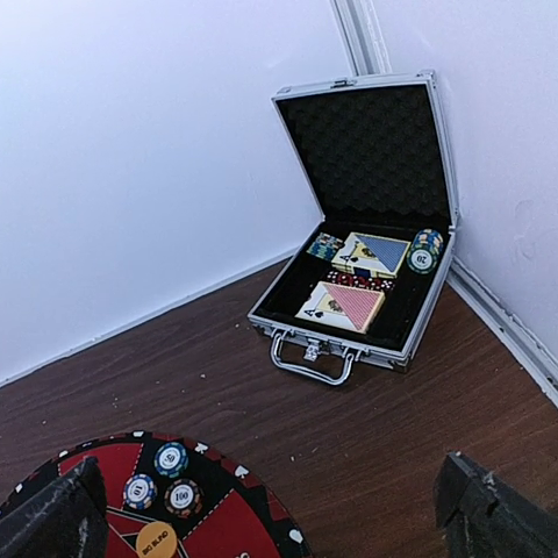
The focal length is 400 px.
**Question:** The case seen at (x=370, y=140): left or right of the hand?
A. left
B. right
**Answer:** B

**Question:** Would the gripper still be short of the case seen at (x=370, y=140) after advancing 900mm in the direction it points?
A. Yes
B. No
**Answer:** B

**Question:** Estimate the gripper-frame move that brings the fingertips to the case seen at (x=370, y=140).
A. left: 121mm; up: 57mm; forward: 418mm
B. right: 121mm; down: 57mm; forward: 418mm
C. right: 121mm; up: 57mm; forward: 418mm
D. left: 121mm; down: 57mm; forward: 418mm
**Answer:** C

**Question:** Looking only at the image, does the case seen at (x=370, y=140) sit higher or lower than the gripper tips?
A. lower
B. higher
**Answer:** B

